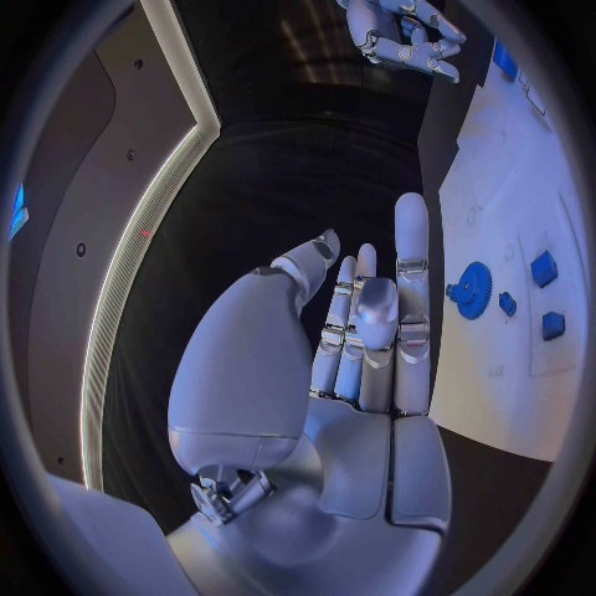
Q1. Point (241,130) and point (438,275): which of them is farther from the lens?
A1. Point (241,130)

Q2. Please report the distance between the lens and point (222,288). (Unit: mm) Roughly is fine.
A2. Roughly 697 mm

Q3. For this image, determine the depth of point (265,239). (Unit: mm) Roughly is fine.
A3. Roughly 711 mm

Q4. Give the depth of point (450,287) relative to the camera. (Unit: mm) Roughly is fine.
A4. Roughly 205 mm

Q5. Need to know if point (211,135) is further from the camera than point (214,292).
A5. Yes

